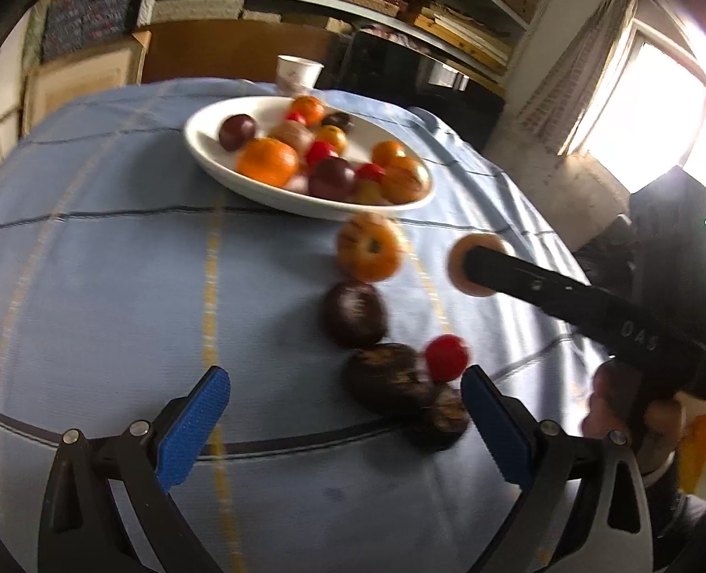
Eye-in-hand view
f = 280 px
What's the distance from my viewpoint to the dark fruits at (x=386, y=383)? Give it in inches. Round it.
5 in, roughly.
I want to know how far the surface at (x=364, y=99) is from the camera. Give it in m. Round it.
0.52 m.
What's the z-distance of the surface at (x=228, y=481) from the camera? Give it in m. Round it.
Looks like 0.09 m.
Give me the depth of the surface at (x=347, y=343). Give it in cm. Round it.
Somewhere near 15 cm.
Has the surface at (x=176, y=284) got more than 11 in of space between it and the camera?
No.
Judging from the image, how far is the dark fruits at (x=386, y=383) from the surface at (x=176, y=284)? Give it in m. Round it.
Around 0.13 m, point to point.
